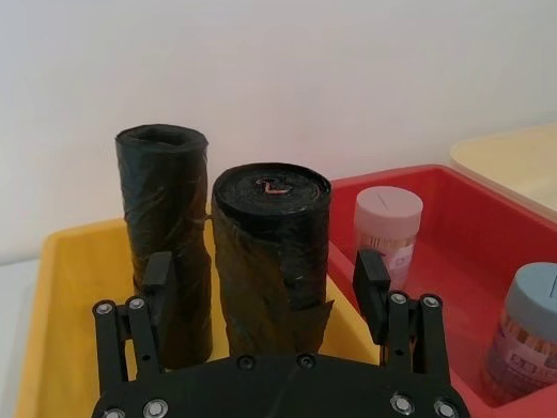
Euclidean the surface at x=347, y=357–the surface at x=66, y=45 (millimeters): 316
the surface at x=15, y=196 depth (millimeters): 372
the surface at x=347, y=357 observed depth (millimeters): 235
